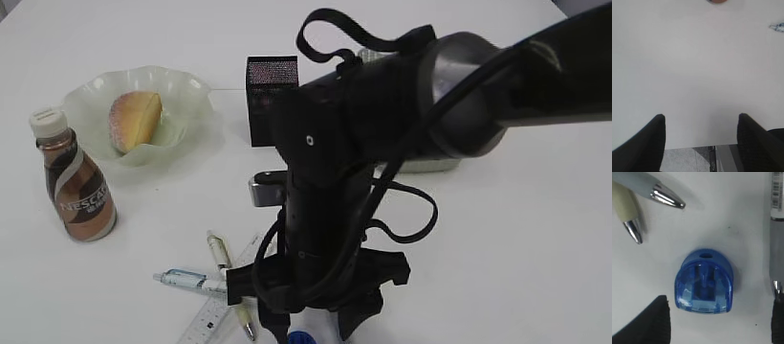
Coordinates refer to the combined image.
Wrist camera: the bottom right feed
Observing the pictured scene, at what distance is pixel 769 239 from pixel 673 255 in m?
0.063

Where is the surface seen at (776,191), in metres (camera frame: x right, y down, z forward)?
(0.042, -0.036, 0.126)

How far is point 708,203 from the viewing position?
14.5 cm

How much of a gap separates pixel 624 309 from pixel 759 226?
0.116 metres

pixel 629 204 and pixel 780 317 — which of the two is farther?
pixel 629 204

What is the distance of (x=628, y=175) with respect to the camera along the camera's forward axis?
121 mm

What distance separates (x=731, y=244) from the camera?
0.502 feet

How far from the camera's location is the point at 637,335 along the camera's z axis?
0.085 metres

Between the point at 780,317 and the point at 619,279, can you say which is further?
the point at 619,279

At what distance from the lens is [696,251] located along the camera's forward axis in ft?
0.513

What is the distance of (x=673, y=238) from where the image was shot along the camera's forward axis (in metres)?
0.158

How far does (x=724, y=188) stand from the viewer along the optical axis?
5.50 inches

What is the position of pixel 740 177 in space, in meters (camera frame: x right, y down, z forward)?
(0.024, -0.046, 0.136)

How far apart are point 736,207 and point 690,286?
55 mm

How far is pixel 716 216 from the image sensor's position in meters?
0.147

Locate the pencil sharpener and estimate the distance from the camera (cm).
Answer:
(704, 282), 14.8 cm

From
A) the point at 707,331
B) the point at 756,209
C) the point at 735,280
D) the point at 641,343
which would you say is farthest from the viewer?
the point at 707,331
